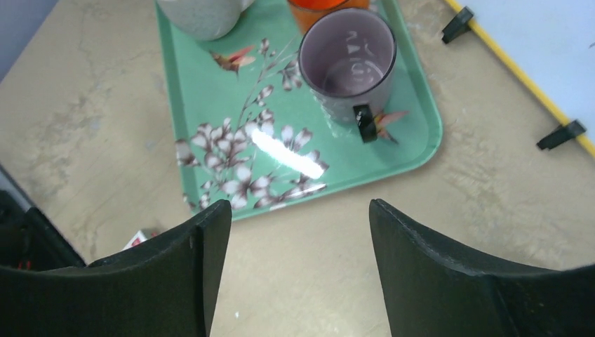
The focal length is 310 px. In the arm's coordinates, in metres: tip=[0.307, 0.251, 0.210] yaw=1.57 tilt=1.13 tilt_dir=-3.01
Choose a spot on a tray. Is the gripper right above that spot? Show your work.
Tray: pixel (306, 159)
Where the gripper would land: (350, 225)
Offset right in the picture ~ -0.048 m
Offset up in the picture ~ 0.075 m
Picture right, in the arm's axes = (cos(yaw), sin(yaw)) = (cos(1.57), sin(1.57)) = (0.001, 1.000)
Picture up, in the arm's axes = (-sin(yaw), cos(yaw)) = (-1.000, 0.001)
Move = offset right * picture right + offset up * picture up = -0.048 * (0.001, 1.000) + 0.075 * (-1.000, 0.001) = (-0.075, -0.048) m
Target = tip + move = (0.307, 0.251) + (-0.075, -0.048) = (0.232, 0.203) m
Length of the move = sqrt((-0.075)**2 + (-0.048)**2) = 0.089 m
Lined up (within 0.02 m)? 0.089 >= 0.02, so no
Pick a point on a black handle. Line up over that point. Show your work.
Black handle: pixel (364, 117)
Where the gripper would land: (350, 225)
Offset right in the picture ~ 0.025 m
Offset up in the picture ~ 0.089 m
Picture right, in the arm's axes = (cos(yaw), sin(yaw)) = (cos(1.57), sin(1.57)) = (0.001, 1.000)
Picture up, in the arm's axes = (-sin(yaw), cos(yaw)) = (-1.000, 0.001)
Move = offset right * picture right + offset up * picture up = 0.025 * (0.001, 1.000) + 0.089 * (-1.000, 0.001) = (-0.089, 0.025) m
Target = tip + move = (0.307, 0.251) + (-0.089, 0.025) = (0.218, 0.276) m
Length of the move = sqrt((-0.089)**2 + 0.025**2) = 0.092 m
Lined up already (within 0.02 m)? 0.092 >= 0.02, so no
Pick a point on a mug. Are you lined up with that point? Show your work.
Mug: pixel (348, 48)
Where the gripper would land: (350, 225)
Offset right in the picture ~ 0.009 m
Offset up in the picture ~ 0.187 m
Picture right, in the arm's axes = (cos(yaw), sin(yaw)) = (cos(1.57), sin(1.57)) = (0.001, 1.000)
Picture up, in the arm's axes = (-sin(yaw), cos(yaw)) = (-1.000, 0.001)
Move = offset right * picture right + offset up * picture up = 0.009 * (0.001, 1.000) + 0.187 * (-1.000, 0.001) = (-0.187, 0.009) m
Target = tip + move = (0.307, 0.251) + (-0.187, 0.009) = (0.120, 0.260) m
Length of the move = sqrt((-0.187)**2 + 0.009**2) = 0.187 m
Lined up (within 0.02 m)? 0.187 >= 0.02, so no
